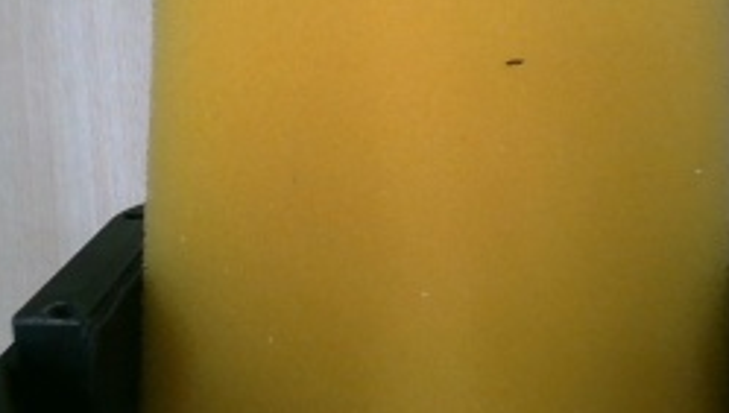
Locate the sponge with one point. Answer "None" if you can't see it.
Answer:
(440, 188)
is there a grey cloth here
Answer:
no
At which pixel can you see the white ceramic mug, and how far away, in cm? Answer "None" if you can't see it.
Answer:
None
